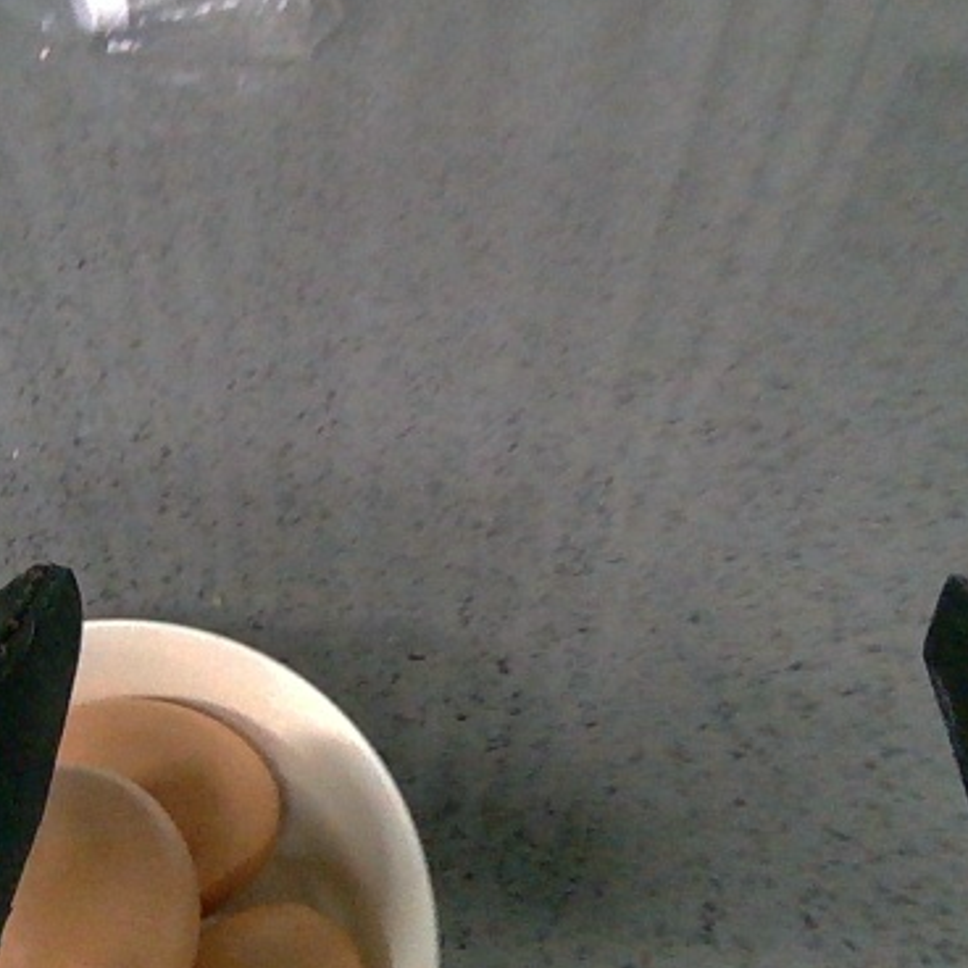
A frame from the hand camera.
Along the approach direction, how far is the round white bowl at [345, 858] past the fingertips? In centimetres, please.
3.6 cm.

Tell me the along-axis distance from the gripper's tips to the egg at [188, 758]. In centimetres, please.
4.5 cm.

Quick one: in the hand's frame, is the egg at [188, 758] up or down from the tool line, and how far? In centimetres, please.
Down by 7.6 cm.

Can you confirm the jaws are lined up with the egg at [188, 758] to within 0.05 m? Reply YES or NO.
NO.

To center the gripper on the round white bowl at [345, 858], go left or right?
Left.

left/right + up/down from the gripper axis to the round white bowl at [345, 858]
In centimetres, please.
Left by 1.8 cm and down by 9.1 cm.

